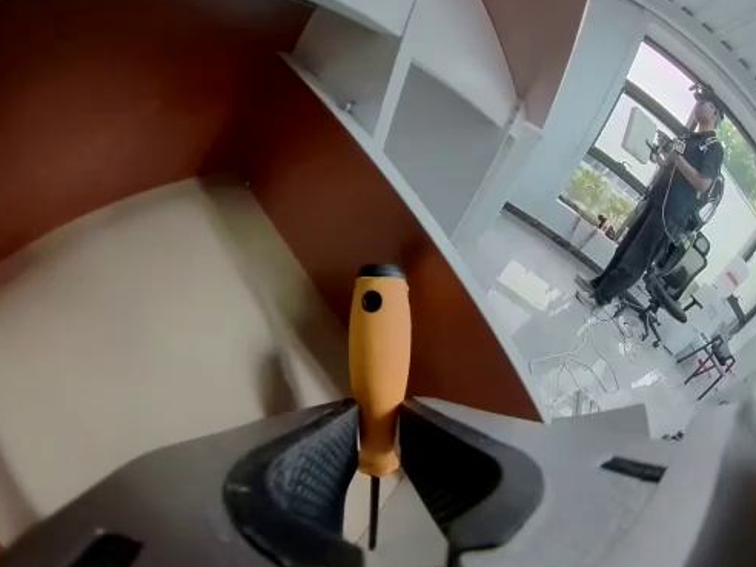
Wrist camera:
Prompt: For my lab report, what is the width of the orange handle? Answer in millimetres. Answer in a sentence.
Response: To grasp the orange handle, the gripper must open about 26mm.

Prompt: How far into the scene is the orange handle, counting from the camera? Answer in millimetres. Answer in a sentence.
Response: The distance between the lens and the orange handle is 103mm.

